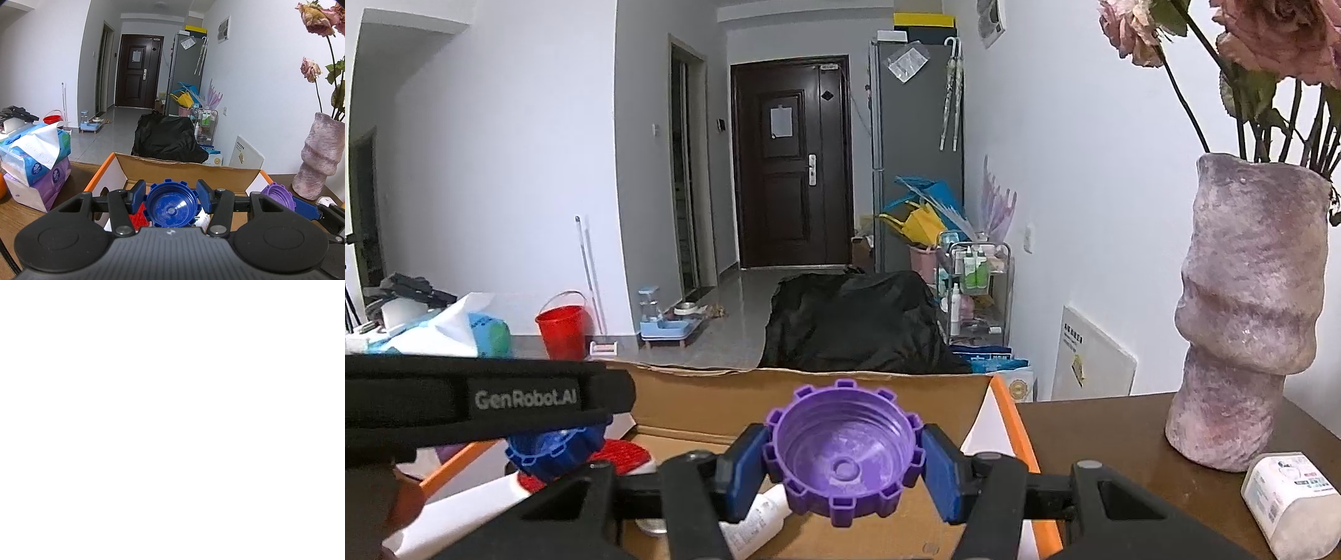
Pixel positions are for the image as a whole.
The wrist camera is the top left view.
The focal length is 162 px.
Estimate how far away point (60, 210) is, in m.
0.066
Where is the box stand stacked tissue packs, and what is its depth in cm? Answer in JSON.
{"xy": [35, 166], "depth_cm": 18.4}
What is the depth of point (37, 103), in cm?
199.7
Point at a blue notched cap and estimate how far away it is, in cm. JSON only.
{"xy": [172, 209], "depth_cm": 13.9}
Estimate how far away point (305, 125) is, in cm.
60.6
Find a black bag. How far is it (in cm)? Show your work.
Location: (166, 138)
Edge pixels: (134, 131), (197, 143)
Size in the image = √((197 - 134)² + (143 - 131)²) = 64 px
Physical size ≈ 51.5 cm
Depth = focal length · physical size / size in the image = 162 · 51.5 / 64 = 130.4 cm
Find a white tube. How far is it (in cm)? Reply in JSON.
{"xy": [204, 220], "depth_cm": 23.4}
